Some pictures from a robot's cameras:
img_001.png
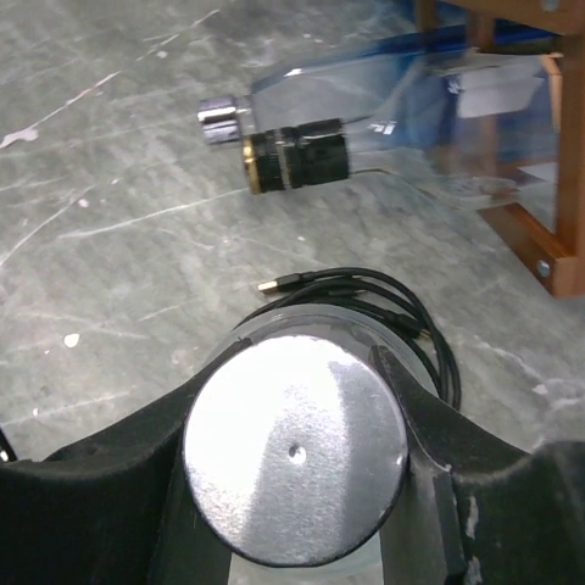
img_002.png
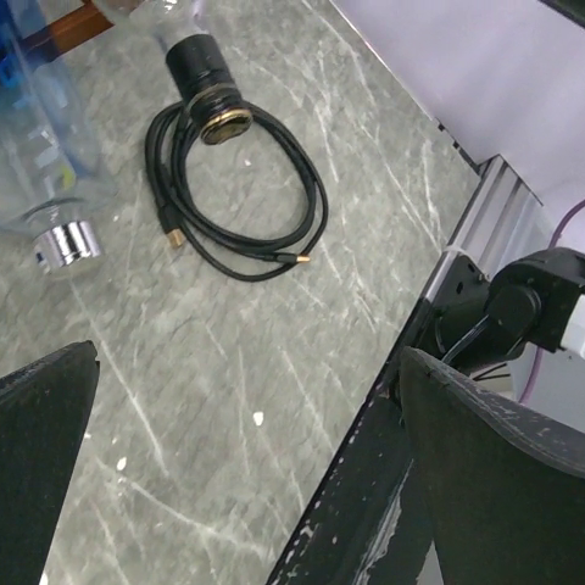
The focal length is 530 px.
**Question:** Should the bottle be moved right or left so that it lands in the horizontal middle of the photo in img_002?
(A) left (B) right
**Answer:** (B)

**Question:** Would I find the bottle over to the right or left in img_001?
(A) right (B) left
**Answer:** (A)

